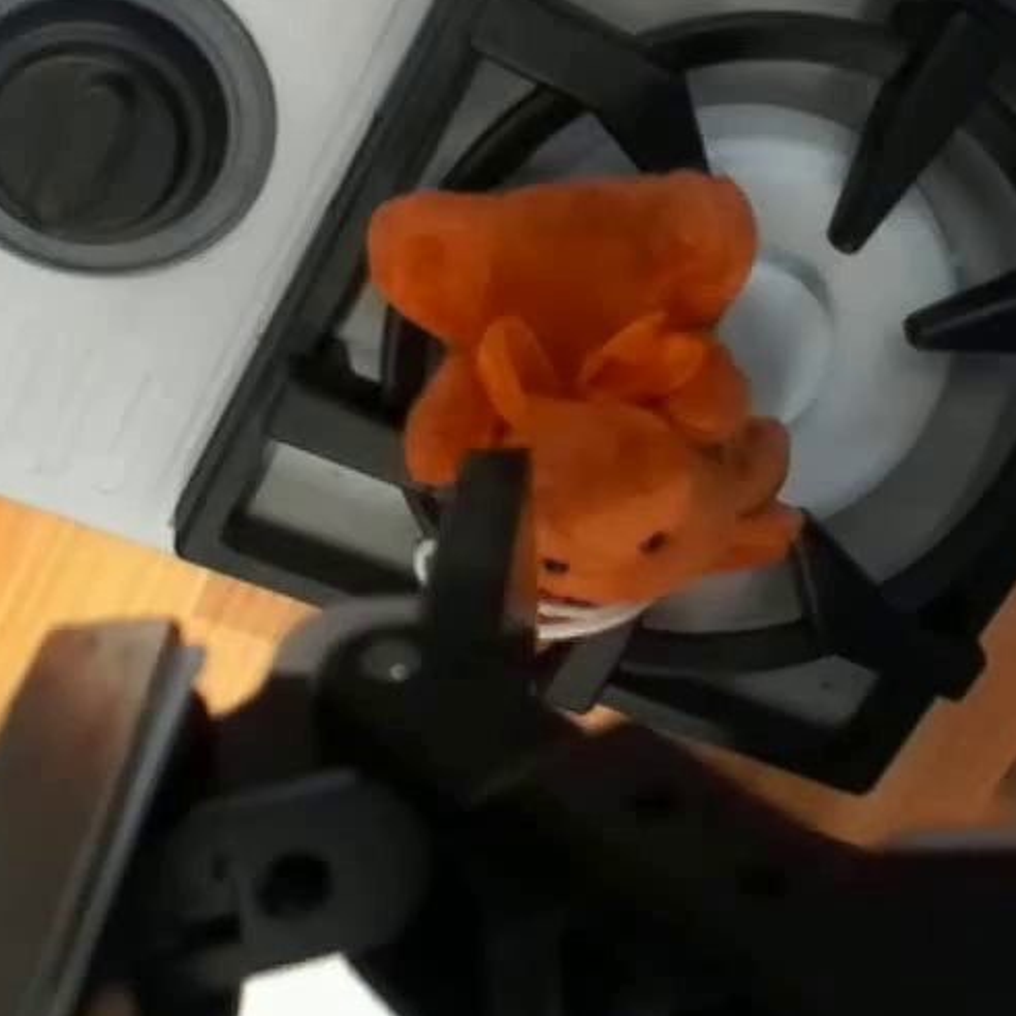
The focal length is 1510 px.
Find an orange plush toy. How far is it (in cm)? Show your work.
Location: (620, 416)
Opposite edges: (553, 185), (617, 616)
Span in the image = sqrt((617 - 553)^2 + (616 - 185)^2) = 436 px
Physical span: about 5.9 cm
Depth = focal length * physical span / span in the image = 1510 * 5.9 / 436 = 20.4 cm
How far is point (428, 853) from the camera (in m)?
0.11
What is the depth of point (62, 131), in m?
0.20
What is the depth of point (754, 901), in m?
0.08
